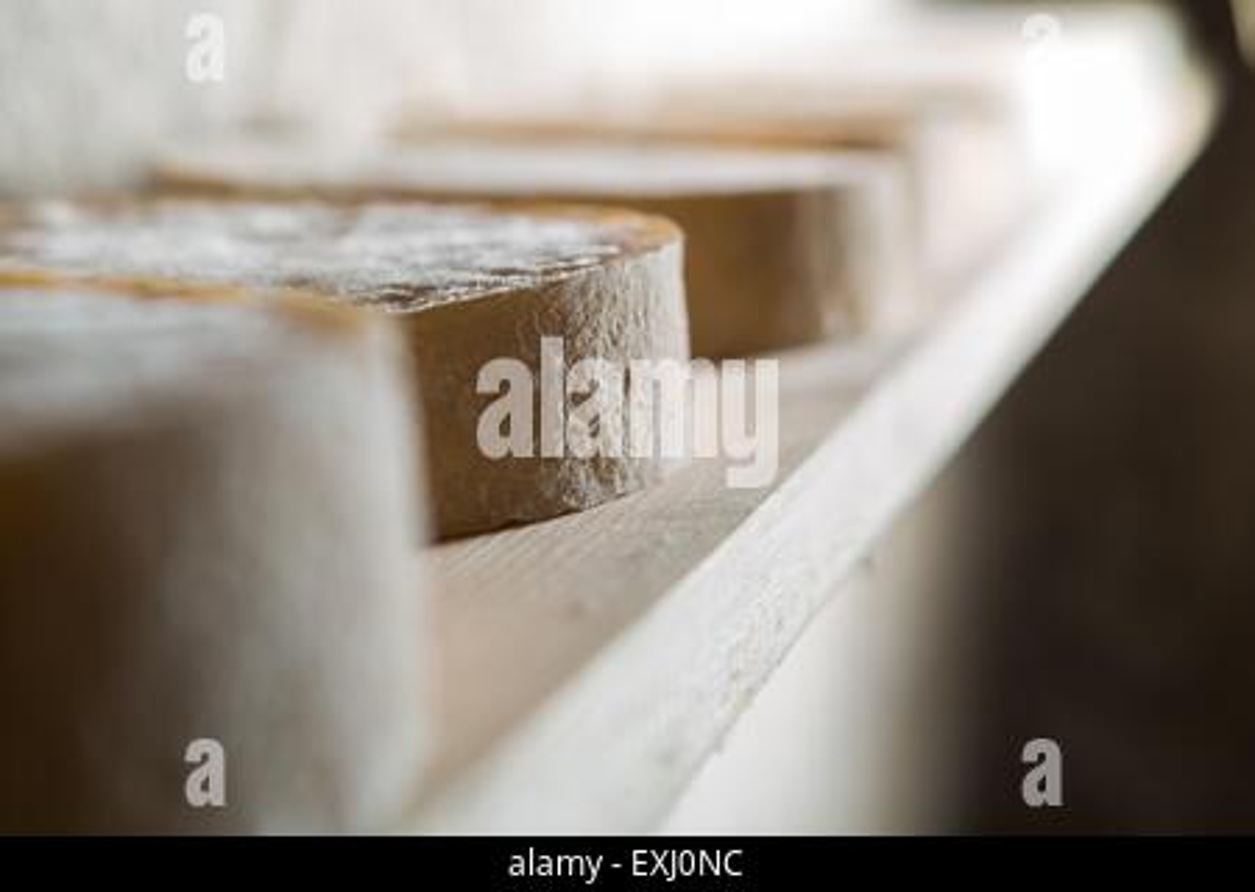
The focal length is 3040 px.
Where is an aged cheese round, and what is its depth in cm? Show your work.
Location: (715, 193)
Edges: (174, 154), (910, 260)
Span in the image = √((910 - 174)² + (260 - 154)²) = 744 px
Real span ≈ 29.0 cm
Depth = focal length · real span / span in the image = 3040 · 29.0 / 744 = 118.5 cm
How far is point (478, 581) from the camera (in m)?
0.849
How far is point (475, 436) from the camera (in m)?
0.879
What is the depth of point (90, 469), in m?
0.658
